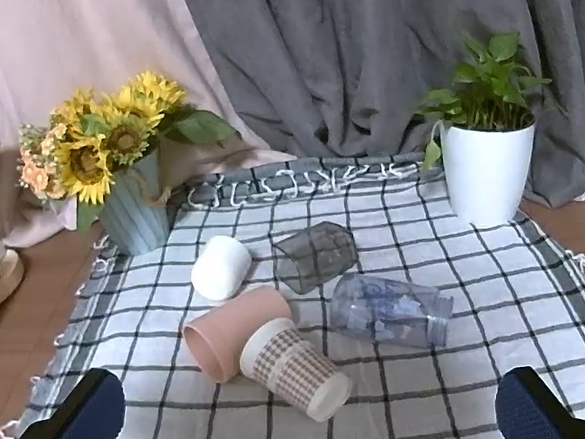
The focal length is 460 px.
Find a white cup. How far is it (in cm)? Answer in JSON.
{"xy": [221, 266], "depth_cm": 55.9}
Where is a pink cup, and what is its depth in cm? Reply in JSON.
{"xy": [232, 332], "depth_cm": 44.1}
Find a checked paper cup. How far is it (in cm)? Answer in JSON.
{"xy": [294, 370], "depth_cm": 39.7}
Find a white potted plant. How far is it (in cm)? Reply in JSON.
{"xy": [487, 155], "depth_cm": 56.3}
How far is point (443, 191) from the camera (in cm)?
73.1
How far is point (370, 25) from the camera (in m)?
0.605
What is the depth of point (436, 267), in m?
0.574
